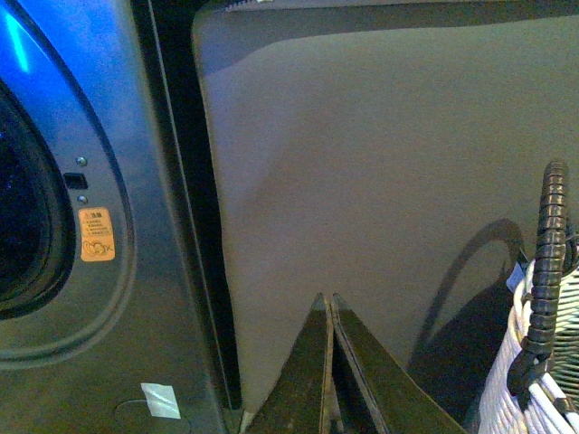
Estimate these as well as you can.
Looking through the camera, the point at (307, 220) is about 343mm away.
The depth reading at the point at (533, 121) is 274mm.
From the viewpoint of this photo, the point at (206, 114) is 303mm away.
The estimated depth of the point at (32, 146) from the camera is 309mm.
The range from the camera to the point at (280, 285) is 393mm.
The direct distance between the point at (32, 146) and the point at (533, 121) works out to 411mm.
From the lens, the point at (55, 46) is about 263mm away.
